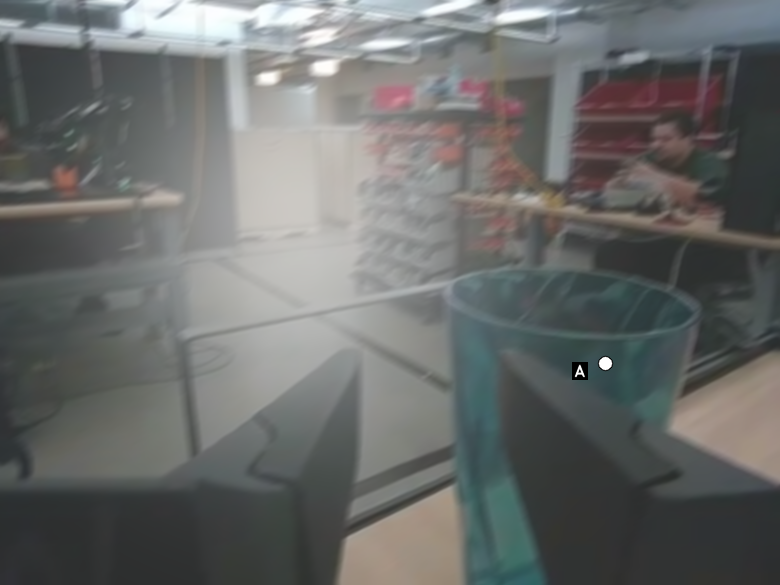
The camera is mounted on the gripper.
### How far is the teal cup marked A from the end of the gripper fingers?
around 82 millimeters

